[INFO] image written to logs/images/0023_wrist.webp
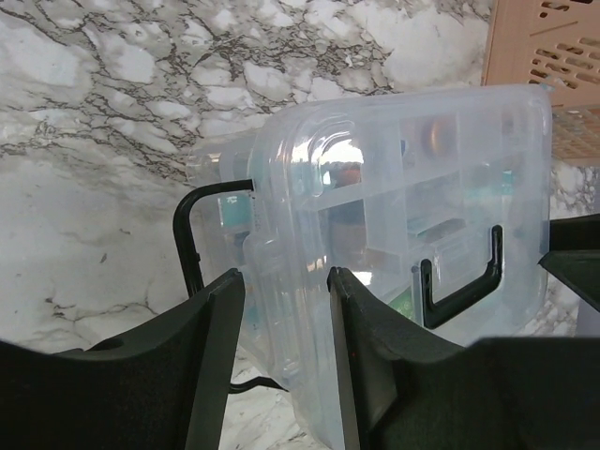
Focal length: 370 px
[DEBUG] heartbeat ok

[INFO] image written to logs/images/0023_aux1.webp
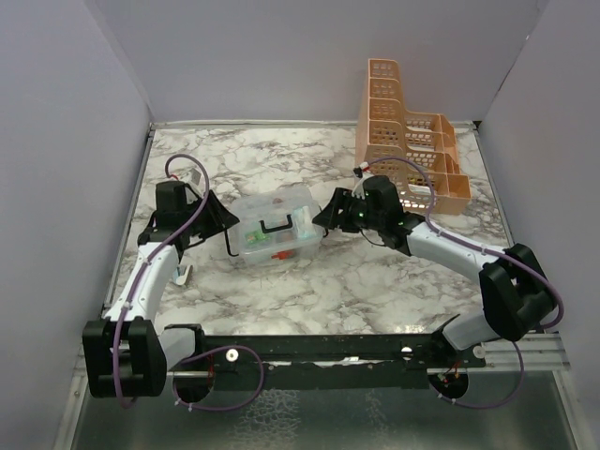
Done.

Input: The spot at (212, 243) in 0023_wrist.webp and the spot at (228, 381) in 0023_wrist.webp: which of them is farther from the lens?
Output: The spot at (212, 243) in 0023_wrist.webp is further away.
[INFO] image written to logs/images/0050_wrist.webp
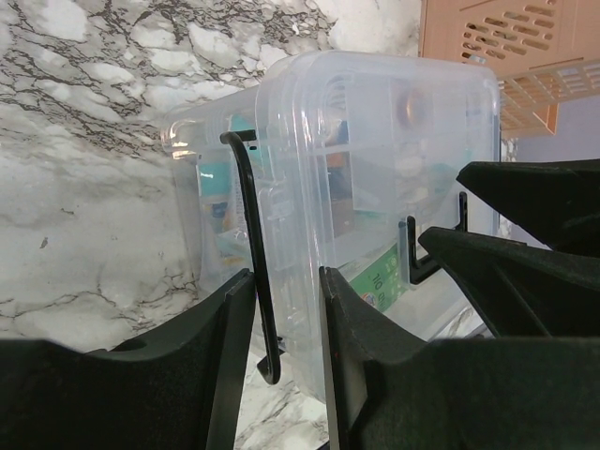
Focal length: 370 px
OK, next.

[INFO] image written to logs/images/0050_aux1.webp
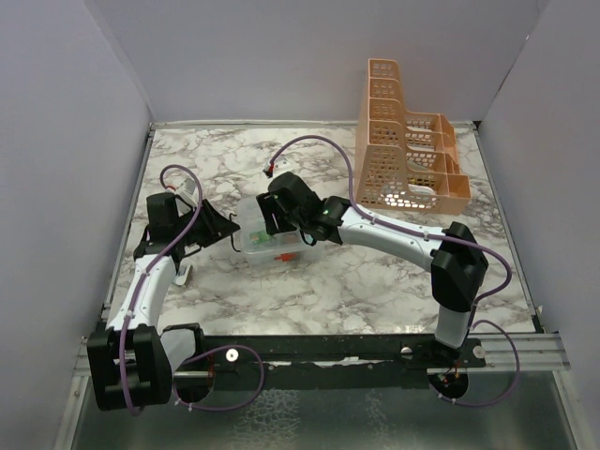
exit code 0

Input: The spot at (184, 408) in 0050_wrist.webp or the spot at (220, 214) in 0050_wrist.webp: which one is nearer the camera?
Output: Closer: the spot at (184, 408) in 0050_wrist.webp
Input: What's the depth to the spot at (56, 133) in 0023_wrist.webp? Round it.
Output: 0.20 meters from the camera.
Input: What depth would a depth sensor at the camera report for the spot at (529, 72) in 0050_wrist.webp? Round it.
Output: I'd estimate 0.36 meters.
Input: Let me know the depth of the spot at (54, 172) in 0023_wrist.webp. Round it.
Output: About 0.20 meters.
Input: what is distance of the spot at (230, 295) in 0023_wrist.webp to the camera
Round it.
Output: It's about 0.12 meters away.
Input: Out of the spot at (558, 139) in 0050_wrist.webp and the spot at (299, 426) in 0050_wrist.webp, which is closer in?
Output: The nearer one is the spot at (299, 426) in 0050_wrist.webp.
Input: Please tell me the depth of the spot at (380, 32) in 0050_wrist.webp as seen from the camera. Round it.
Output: The spot at (380, 32) in 0050_wrist.webp sits about 0.38 meters away.
